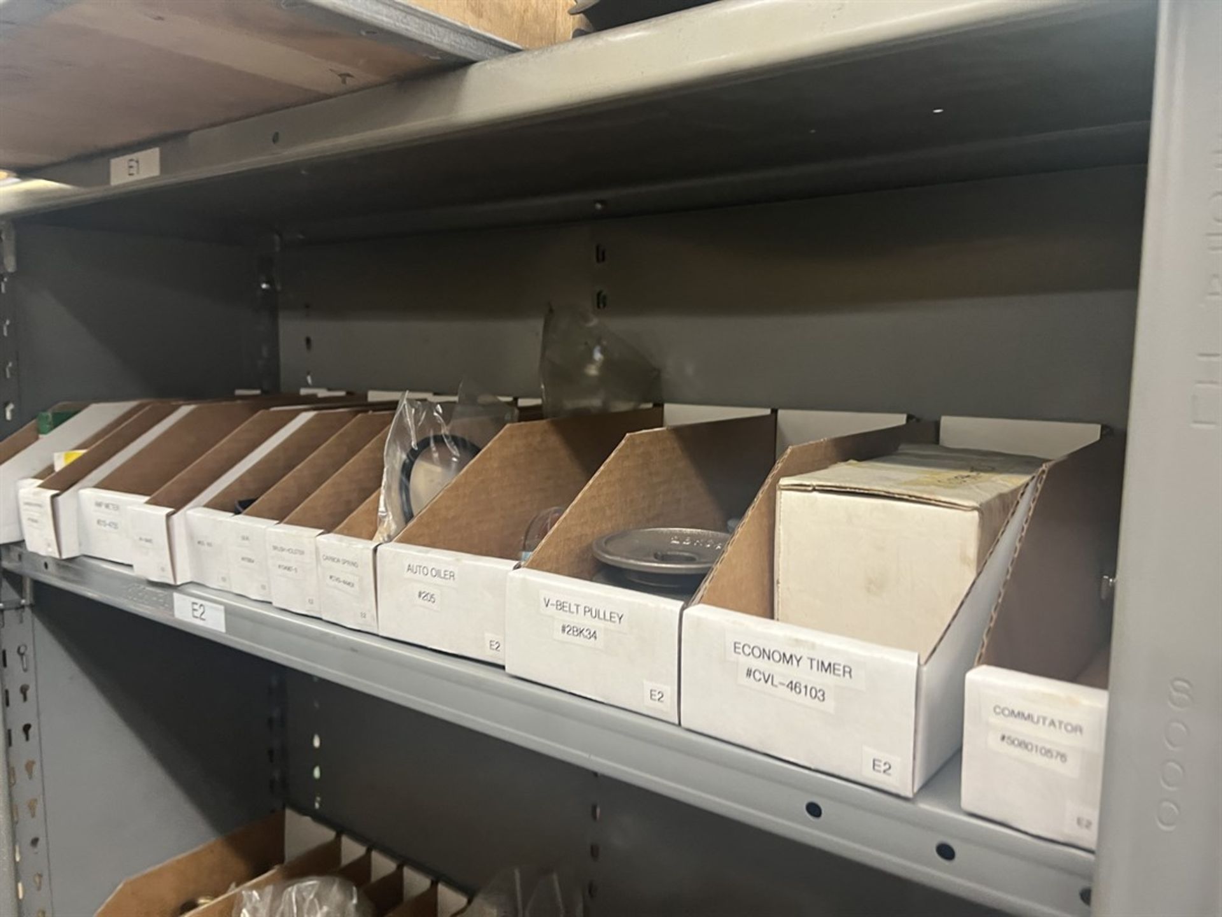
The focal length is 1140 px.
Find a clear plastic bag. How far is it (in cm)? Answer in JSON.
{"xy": [433, 450], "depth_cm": 94.8}
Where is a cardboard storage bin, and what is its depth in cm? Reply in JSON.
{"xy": [842, 668], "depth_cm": 61.5}
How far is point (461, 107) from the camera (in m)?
0.759
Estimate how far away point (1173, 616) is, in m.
0.538
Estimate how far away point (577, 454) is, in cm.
91.6
